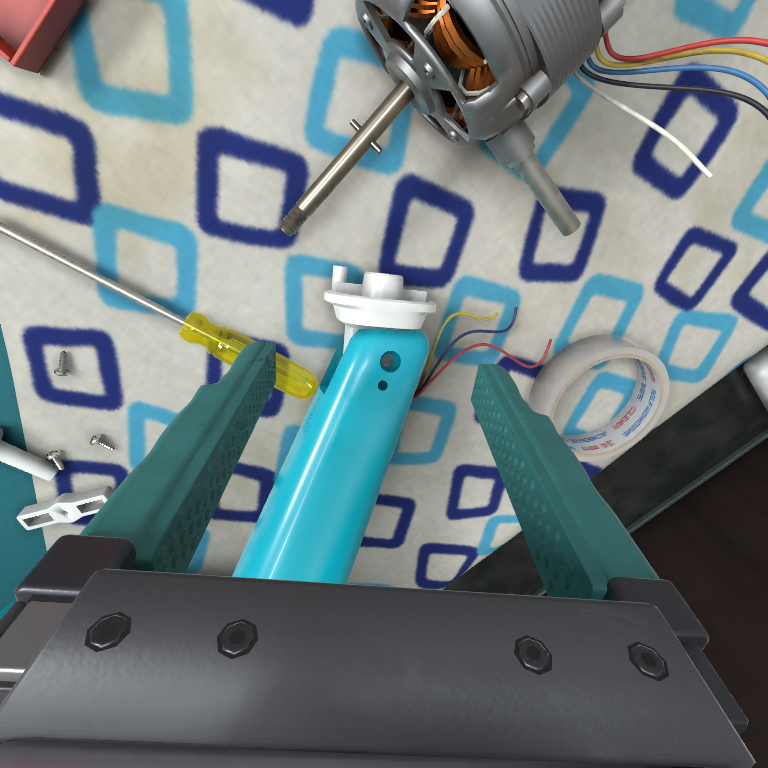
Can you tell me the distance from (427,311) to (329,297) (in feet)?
0.171

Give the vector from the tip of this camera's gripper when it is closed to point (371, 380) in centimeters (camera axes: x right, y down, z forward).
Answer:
(-0.4, 0.3, 5.4)

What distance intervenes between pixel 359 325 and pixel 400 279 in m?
0.034

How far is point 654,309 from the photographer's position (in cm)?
28.6

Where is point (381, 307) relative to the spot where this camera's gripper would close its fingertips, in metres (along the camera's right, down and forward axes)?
(0.002, -0.034, 0.047)

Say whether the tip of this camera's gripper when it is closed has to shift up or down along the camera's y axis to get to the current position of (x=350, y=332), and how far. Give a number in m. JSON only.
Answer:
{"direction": "up", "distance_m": 0.023}

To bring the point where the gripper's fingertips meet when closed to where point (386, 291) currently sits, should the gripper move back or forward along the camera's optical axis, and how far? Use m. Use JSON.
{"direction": "forward", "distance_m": 0.055}

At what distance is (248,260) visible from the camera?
0.764 ft

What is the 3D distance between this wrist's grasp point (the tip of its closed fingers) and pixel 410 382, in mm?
65

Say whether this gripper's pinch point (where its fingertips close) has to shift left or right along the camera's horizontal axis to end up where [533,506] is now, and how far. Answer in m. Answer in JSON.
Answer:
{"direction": "right", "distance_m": 0.039}

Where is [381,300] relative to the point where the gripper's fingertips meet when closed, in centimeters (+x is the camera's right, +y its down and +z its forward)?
(0.2, -3.7, 4.6)

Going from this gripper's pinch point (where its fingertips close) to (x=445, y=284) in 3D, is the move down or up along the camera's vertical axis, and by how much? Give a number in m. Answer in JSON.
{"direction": "up", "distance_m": 0.055}

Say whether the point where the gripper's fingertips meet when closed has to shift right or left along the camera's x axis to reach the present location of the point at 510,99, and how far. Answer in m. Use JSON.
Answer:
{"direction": "right", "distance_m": 0.048}

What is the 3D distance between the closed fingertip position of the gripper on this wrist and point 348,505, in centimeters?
9.5

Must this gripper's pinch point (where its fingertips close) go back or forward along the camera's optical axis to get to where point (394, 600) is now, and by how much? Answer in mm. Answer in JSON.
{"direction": "back", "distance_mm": 109}

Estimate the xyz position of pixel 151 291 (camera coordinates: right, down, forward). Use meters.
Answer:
(-0.127, -0.050, 0.233)

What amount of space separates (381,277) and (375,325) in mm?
25

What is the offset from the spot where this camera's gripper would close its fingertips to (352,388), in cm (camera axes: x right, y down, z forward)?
(-1.3, 0.7, 5.3)

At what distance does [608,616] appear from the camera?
60mm

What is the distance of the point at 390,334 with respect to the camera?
223 millimetres
